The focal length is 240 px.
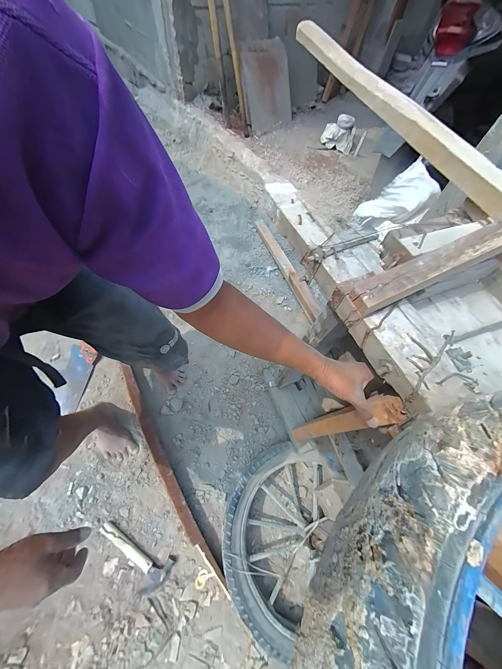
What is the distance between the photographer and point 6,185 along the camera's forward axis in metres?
0.139

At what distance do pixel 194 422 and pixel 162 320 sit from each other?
558mm

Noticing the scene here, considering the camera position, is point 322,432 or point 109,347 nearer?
point 109,347

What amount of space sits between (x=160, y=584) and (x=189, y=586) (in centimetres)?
8.9

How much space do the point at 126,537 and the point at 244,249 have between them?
1400 mm

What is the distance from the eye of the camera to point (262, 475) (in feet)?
2.612

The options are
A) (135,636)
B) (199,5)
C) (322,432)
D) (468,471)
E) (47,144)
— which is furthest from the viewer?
(199,5)

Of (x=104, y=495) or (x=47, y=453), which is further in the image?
(x=104, y=495)

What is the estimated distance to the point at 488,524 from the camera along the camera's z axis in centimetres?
16.6

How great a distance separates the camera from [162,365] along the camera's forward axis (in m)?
0.576

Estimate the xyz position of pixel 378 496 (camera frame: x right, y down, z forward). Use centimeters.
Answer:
(9.3, 11.8, 17.2)

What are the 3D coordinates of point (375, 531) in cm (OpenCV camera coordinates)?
(8.2, 13.0, 15.7)

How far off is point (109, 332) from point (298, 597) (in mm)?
991

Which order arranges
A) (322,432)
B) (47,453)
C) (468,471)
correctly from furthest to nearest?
(322,432), (47,453), (468,471)

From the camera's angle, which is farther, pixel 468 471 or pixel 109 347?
pixel 109 347

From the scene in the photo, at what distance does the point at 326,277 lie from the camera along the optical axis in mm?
403

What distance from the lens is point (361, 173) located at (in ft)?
5.761

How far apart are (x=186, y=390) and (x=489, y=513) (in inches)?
37.45

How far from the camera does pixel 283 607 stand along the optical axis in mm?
743

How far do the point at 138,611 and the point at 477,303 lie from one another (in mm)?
1192

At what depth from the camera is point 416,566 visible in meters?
0.139

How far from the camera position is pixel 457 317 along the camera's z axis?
0.419 m

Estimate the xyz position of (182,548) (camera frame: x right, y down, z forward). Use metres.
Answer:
(-0.224, 0.705, 0.781)
